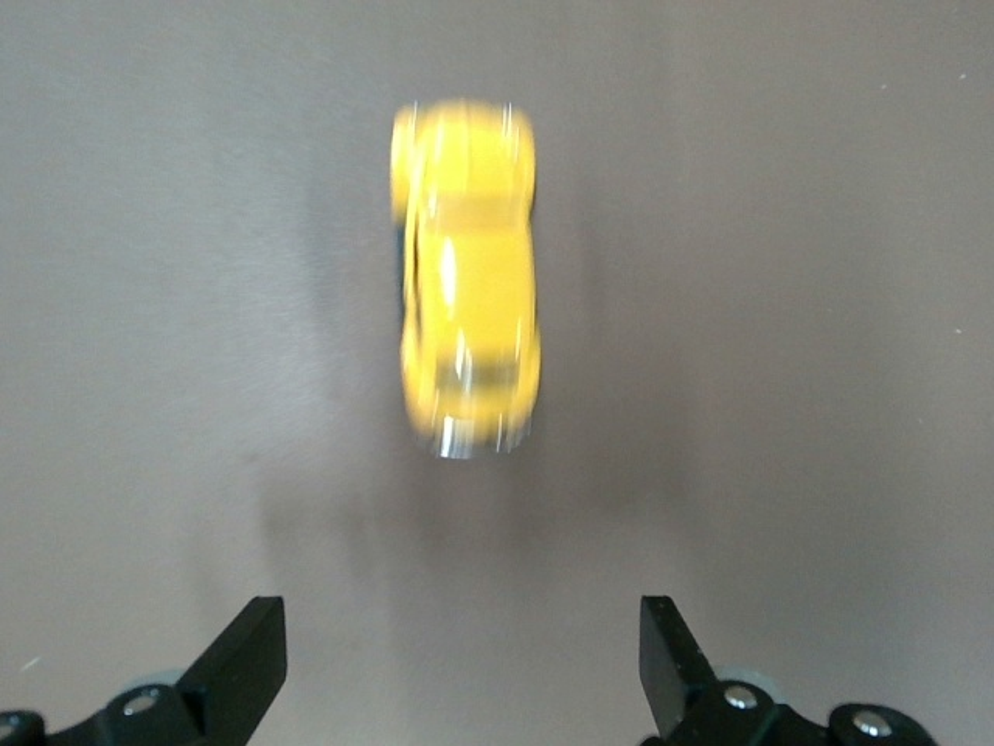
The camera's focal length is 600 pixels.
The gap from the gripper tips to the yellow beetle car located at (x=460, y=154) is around 12 centimetres.
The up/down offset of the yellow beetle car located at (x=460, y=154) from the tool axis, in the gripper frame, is 12 centimetres up.
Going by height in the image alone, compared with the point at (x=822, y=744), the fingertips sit higher.
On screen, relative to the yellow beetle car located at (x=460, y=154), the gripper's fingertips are lower.
